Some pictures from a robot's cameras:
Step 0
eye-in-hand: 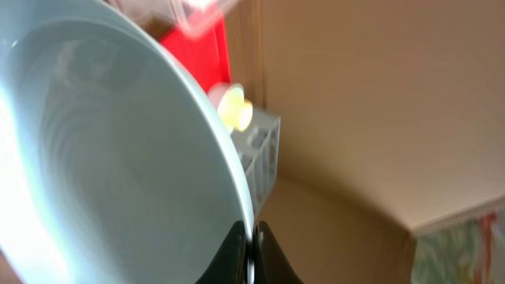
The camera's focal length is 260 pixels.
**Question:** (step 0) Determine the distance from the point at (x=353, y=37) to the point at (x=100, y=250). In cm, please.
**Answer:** 55.6 cm

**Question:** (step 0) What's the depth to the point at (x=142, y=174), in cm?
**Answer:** 12.4 cm

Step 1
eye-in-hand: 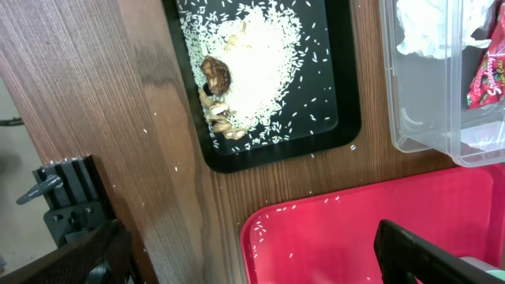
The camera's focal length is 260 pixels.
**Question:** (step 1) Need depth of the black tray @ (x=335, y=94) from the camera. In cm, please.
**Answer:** 33.2 cm

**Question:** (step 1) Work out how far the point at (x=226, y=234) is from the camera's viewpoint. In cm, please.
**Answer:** 36.6 cm

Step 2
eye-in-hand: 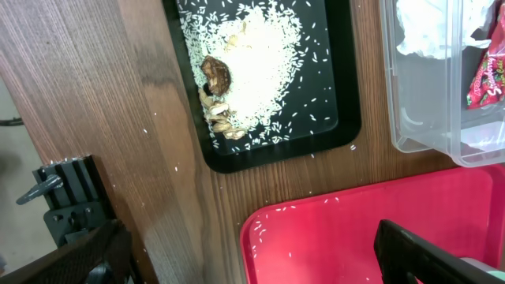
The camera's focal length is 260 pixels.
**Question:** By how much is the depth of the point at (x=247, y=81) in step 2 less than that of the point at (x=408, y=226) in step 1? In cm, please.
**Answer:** 8.6 cm

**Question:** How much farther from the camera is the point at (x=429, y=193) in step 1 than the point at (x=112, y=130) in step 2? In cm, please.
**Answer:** 7.5 cm

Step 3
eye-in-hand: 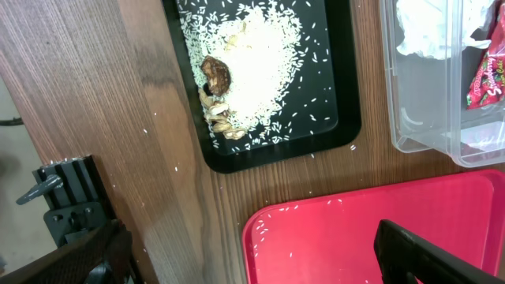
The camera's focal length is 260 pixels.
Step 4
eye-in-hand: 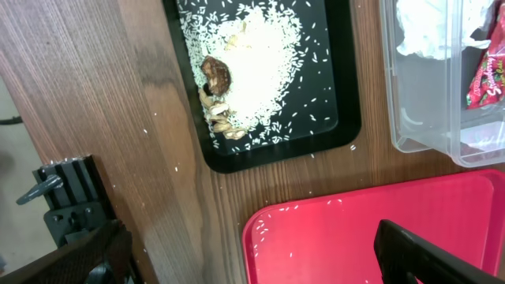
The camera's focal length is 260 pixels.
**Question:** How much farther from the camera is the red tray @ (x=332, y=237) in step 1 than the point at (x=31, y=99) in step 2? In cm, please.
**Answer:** 8.9 cm

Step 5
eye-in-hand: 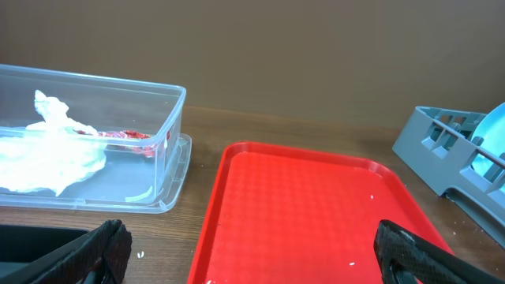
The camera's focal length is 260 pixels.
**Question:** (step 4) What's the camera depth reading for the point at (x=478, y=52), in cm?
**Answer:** 30.3 cm

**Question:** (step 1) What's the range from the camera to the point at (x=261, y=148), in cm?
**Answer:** 33.5 cm

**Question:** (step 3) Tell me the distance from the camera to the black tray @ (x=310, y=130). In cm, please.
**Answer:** 33.9 cm

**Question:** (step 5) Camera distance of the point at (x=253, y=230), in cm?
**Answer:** 31.6 cm

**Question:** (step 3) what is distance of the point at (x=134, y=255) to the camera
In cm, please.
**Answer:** 35.4 cm

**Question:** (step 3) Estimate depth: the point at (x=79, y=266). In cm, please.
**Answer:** 6.9 cm

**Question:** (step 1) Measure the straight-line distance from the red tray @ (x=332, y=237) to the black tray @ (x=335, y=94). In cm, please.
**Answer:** 21.1 cm

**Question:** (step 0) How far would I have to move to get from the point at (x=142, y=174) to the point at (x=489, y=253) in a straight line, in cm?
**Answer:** 127.5 cm

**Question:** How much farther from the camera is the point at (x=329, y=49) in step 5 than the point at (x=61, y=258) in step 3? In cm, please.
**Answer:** 47.7 cm

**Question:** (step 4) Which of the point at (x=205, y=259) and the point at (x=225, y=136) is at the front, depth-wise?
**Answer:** the point at (x=225, y=136)

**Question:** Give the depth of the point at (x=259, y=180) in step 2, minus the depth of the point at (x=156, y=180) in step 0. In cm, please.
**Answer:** 23.1 cm

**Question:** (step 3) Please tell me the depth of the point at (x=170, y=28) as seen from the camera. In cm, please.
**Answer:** 28.2 cm

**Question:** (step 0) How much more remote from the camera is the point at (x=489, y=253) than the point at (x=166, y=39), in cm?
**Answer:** 54.9 cm

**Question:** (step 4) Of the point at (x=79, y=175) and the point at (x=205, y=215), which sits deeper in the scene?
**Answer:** the point at (x=205, y=215)

